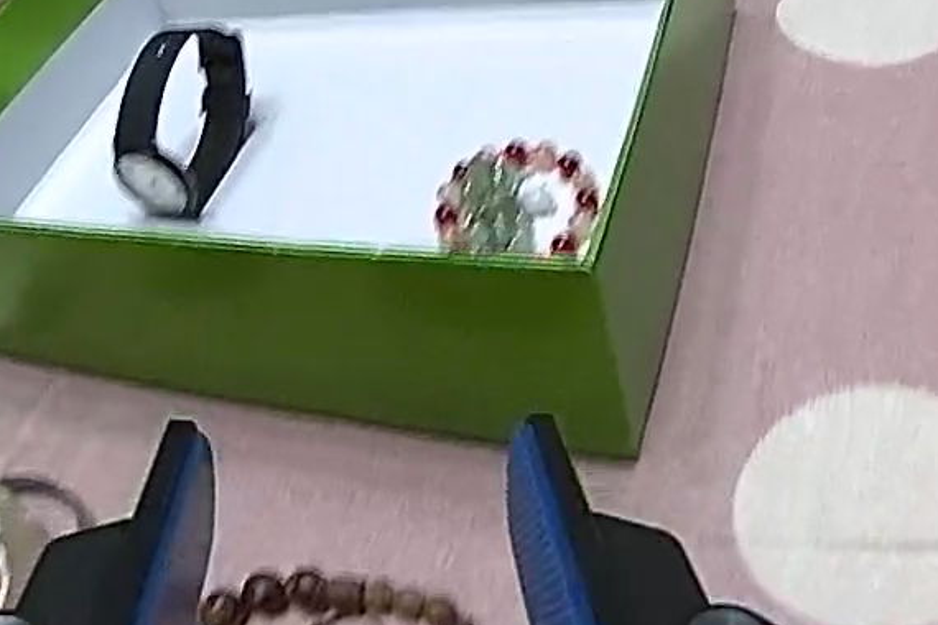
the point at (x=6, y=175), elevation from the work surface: 17 mm
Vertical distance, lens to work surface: 221 mm
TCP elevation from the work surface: 114 mm
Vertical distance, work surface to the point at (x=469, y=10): 0 mm
